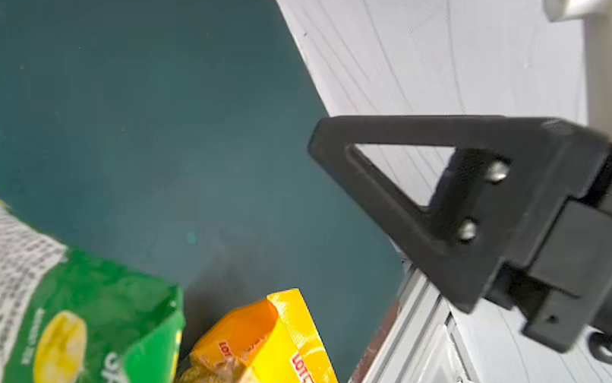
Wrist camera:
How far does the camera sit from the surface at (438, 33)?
Its depth is about 19.6 inches.
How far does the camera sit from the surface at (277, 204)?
Its depth is about 17.7 inches.
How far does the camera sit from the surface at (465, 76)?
Its depth is about 20.2 inches.
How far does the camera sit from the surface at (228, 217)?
Its depth is about 15.9 inches.
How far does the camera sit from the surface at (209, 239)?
Its depth is about 15.2 inches.
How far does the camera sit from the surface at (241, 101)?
Its depth is about 16.7 inches.
